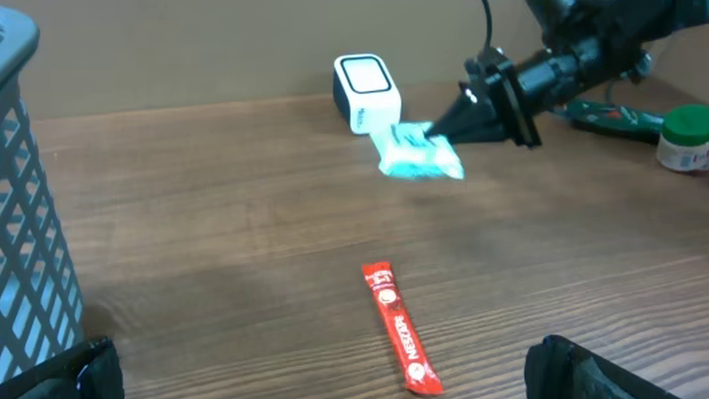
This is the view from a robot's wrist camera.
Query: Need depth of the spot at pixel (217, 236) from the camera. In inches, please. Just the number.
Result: 20.1
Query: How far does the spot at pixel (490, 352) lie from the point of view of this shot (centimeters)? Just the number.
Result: 42.7
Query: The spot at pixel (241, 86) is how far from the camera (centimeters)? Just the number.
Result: 74.7
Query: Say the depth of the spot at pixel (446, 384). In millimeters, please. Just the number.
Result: 397
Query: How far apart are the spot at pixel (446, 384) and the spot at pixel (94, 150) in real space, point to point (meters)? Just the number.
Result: 0.568
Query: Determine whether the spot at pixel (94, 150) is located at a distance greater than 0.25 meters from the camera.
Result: yes
